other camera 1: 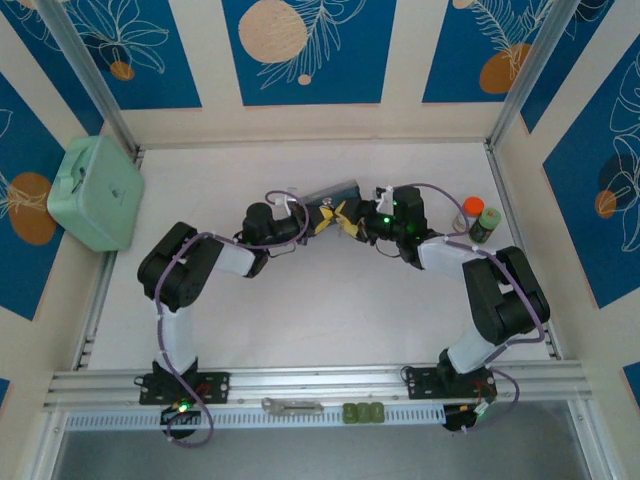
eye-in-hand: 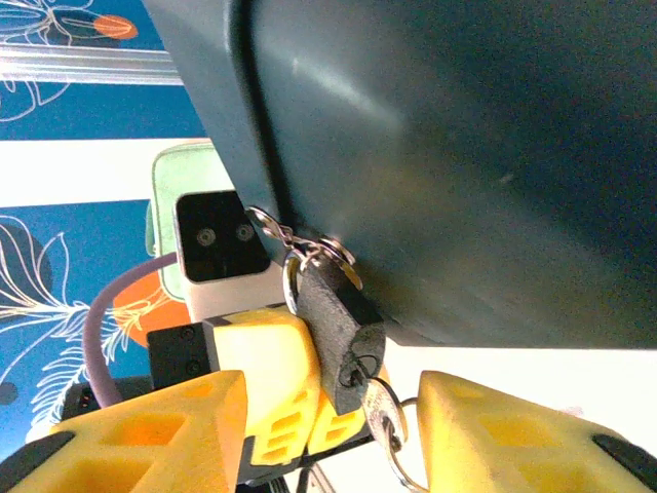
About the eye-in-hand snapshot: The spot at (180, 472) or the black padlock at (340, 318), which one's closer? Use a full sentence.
In the comparison between the black padlock at (340, 318) and the spot at (180, 472), the closer to the camera is the spot at (180, 472).
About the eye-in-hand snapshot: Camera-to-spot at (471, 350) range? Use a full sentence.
Relative to the camera, the spot at (471, 350) sits at a depth of 270 mm.
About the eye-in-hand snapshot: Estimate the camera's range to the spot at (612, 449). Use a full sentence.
Judging by eye, the spot at (612, 449) is 60 mm from the camera.
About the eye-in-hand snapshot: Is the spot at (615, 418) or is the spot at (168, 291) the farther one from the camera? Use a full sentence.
As for the spot at (615, 418) and the spot at (168, 291), the farther away is the spot at (168, 291).
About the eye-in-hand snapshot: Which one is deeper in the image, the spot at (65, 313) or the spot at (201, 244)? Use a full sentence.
Ranking the spot at (201, 244) and the spot at (65, 313) by depth, the farther comes out as the spot at (65, 313).
